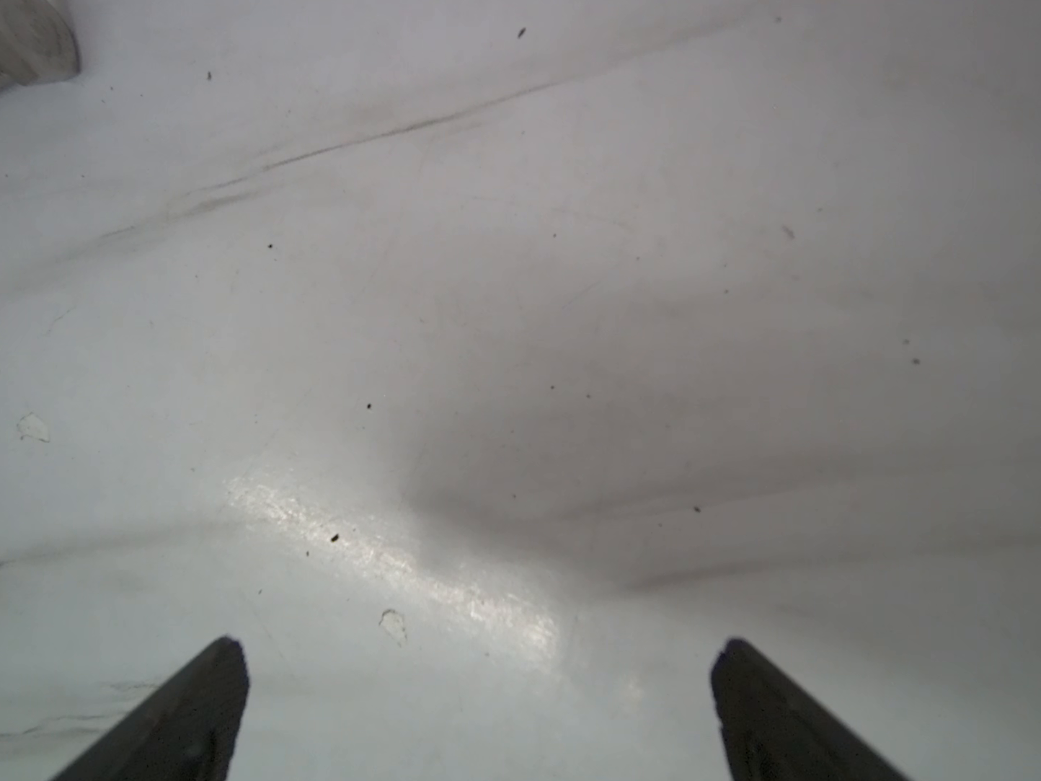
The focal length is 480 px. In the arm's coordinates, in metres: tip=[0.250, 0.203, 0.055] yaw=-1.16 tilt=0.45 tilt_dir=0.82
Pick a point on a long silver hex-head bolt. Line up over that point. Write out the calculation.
Long silver hex-head bolt: at (9, 42)
Spot straight below the gripper: (500, 572)
Offset right in the picture ~ -0.132 m
Offset up in the picture ~ 0.138 m
Picture right, in the arm's axes = (cos(yaw), sin(yaw)) = (cos(-1.16), sin(-1.16)) = (0.399, -0.917)
Picture up, in the arm's axes = (-sin(yaw), cos(yaw)) = (0.917, 0.399)
Move = offset right * picture right + offset up * picture up = -0.132 * (0.399, -0.917) + 0.138 * (0.917, 0.399) = (0.074, 0.176) m
New position = tip + move = (0.250, 0.203) + (0.074, 0.176) = (0.324, 0.379) m
Length of the move = sqrt(0.074**2 + 0.176**2) = 0.191 m
Lined up before the move (within 0.02 m)? 0.191 >= 0.02, so no
